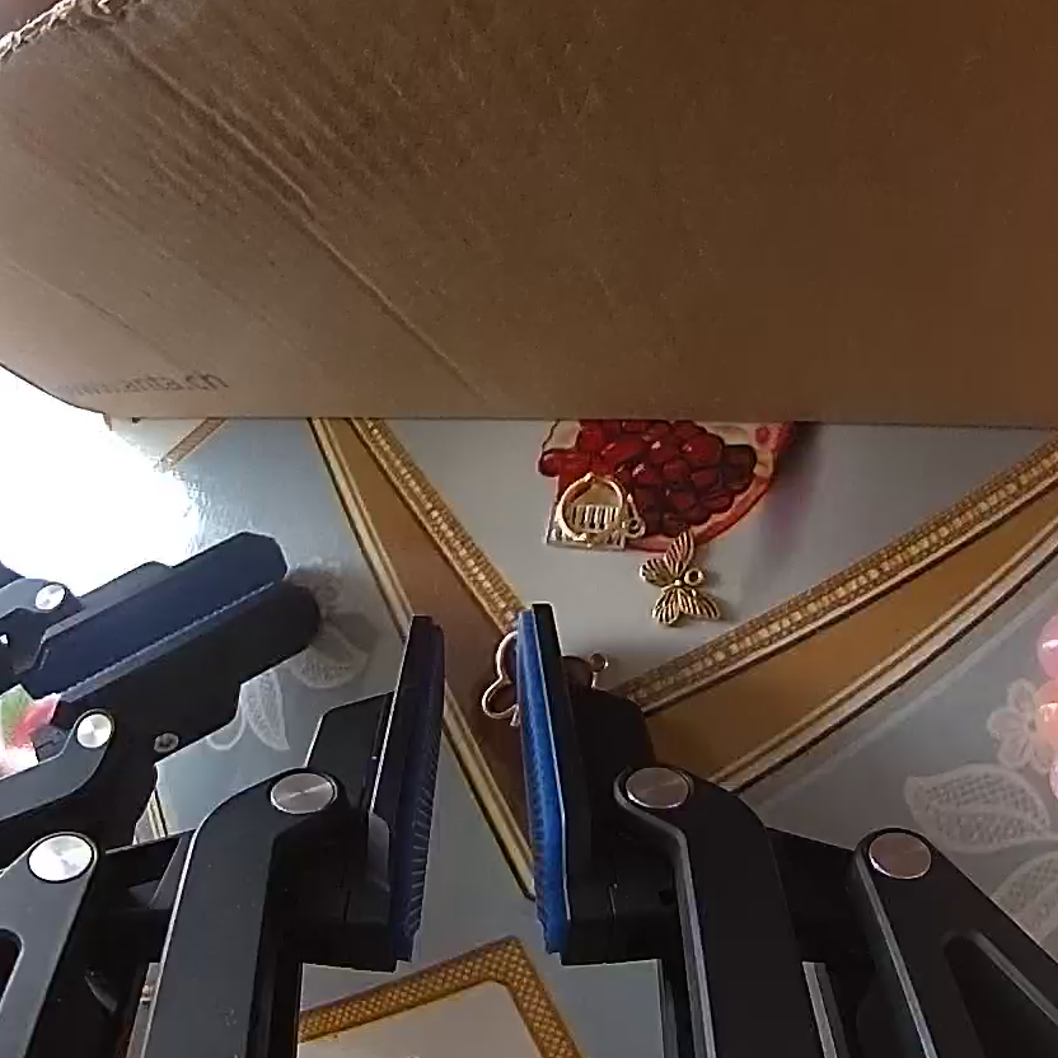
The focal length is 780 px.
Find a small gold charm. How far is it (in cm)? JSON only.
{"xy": [593, 515], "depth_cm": 13.8}
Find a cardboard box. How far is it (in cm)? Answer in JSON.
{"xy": [1010, 33], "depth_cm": 4.7}
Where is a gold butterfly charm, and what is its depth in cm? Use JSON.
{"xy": [670, 572], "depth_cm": 12.6}
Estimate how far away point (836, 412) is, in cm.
11.8
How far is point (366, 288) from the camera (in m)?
0.116
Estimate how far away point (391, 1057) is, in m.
0.109
